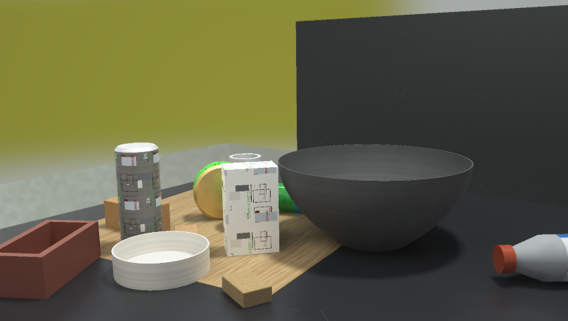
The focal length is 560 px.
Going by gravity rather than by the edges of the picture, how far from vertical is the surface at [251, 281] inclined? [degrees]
90°
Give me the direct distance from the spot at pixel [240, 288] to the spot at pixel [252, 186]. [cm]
15.5 cm
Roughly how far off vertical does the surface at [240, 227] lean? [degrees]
0°
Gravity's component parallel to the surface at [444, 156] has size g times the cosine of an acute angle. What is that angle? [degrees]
7°
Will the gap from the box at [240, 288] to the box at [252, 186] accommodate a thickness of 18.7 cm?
no
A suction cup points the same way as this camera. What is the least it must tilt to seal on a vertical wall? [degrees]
11°
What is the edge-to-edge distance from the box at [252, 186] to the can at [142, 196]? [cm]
7.9 cm
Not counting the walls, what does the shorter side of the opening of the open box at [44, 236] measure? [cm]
5.0 cm
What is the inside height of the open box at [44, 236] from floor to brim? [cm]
3.7 cm
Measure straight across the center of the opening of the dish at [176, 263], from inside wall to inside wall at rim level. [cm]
10.6 cm
